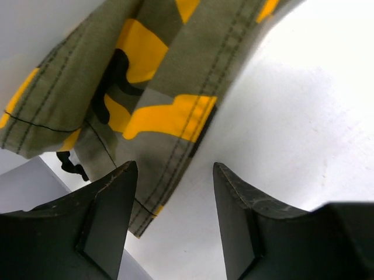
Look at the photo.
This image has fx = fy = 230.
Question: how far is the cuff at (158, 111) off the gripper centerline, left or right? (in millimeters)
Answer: left 10

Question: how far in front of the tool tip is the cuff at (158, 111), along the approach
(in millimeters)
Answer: 26

